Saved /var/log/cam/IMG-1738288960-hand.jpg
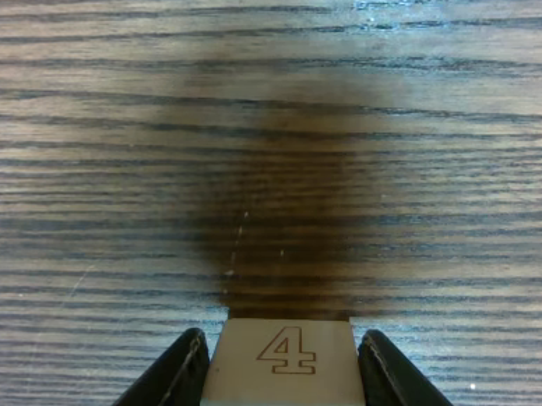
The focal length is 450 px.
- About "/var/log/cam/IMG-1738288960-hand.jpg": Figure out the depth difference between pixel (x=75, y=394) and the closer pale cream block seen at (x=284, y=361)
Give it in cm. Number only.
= 3.1
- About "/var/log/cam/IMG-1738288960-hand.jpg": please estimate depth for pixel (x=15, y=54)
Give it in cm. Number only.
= 10.1
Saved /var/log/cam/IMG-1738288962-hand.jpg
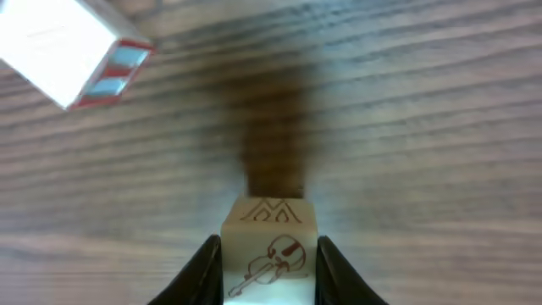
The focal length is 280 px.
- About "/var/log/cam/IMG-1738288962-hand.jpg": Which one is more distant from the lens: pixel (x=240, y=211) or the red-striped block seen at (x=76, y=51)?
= pixel (x=240, y=211)
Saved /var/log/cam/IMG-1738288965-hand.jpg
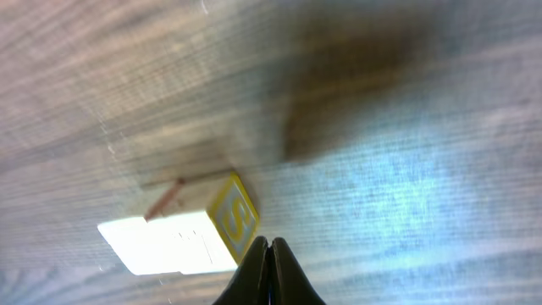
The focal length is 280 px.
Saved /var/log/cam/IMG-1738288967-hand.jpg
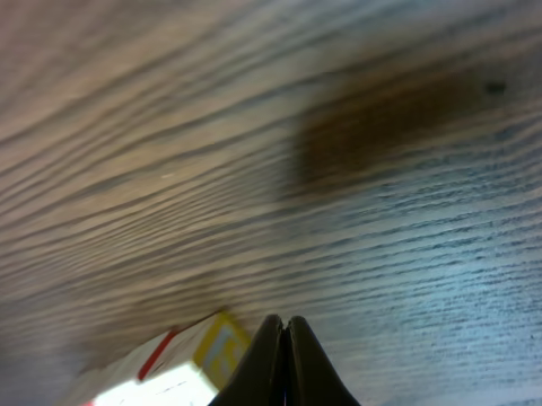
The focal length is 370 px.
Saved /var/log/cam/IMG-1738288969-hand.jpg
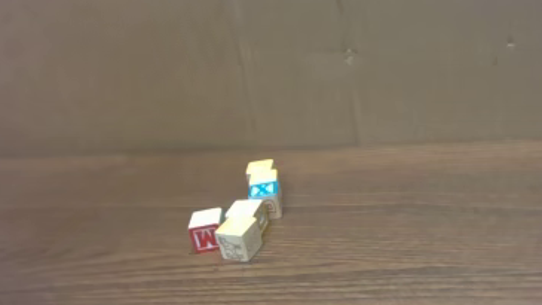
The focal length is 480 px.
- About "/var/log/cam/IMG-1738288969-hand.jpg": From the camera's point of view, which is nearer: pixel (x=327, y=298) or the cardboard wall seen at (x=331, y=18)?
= pixel (x=327, y=298)
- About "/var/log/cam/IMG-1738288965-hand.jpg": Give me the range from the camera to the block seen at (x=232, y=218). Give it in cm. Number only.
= 11.3
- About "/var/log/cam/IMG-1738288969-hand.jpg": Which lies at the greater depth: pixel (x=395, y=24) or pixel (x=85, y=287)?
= pixel (x=395, y=24)
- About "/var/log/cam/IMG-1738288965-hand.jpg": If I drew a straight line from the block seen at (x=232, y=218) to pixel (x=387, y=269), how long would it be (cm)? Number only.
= 7.5
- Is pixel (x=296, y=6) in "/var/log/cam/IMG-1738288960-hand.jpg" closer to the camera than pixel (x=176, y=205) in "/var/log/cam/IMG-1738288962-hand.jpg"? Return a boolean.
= true
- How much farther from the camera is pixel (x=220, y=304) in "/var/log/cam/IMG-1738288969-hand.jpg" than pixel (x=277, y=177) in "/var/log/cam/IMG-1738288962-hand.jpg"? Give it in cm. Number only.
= 28.2
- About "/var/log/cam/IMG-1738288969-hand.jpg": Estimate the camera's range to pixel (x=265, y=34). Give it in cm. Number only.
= 63.2
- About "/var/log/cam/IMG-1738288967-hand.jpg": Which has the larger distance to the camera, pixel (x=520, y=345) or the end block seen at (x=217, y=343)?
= end block seen at (x=217, y=343)
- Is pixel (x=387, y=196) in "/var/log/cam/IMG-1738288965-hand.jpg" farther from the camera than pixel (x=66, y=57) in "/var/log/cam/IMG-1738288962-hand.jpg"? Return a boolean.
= true
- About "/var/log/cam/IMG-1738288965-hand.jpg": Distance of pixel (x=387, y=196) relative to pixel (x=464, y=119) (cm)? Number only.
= 3.8
